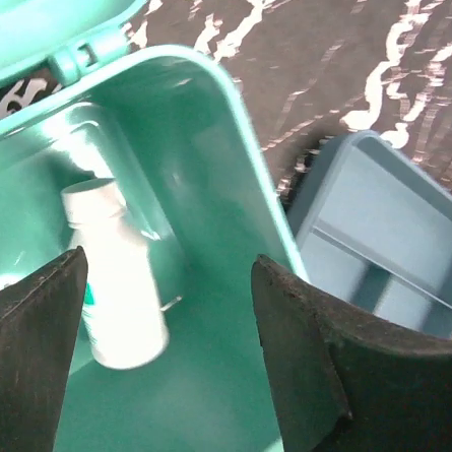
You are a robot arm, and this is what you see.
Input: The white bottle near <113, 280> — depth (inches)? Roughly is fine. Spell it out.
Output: Eight inches.
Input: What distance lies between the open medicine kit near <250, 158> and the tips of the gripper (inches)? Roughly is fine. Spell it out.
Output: Two inches.
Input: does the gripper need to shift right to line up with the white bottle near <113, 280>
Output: No.
